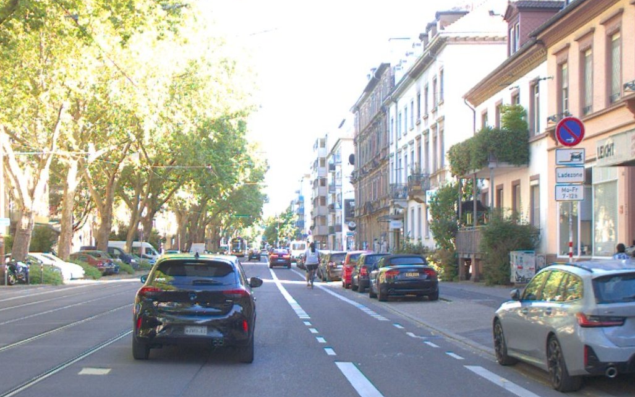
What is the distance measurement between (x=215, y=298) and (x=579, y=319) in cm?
457

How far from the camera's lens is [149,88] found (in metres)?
49.1

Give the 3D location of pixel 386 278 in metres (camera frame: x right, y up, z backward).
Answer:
(2.08, -2.32, -30.52)

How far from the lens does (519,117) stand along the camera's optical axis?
38005mm

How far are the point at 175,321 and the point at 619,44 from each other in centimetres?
2005

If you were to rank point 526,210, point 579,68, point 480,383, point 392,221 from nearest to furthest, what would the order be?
point 480,383
point 579,68
point 526,210
point 392,221

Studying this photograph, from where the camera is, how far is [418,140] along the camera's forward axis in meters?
63.9

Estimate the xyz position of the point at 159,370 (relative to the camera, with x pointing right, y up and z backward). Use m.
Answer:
(-1.97, -2.05, -12.32)

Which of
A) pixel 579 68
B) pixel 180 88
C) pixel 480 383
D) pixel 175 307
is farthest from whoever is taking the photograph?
pixel 180 88

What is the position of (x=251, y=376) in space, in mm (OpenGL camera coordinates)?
(-803, -2080, -12128)

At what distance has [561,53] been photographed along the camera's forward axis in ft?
110

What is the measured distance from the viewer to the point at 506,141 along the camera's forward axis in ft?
124

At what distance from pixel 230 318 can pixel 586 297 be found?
4439mm

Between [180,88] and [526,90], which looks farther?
[180,88]

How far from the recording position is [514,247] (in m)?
35.2

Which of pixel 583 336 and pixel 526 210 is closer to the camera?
pixel 583 336

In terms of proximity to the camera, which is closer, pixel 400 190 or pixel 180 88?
pixel 180 88

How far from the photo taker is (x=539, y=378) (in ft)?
42.9

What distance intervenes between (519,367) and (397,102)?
60.6 metres

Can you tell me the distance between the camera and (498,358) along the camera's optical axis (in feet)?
50.8

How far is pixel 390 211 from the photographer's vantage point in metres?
76.8

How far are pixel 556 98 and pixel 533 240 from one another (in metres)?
5.07

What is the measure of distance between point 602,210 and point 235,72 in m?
34.9
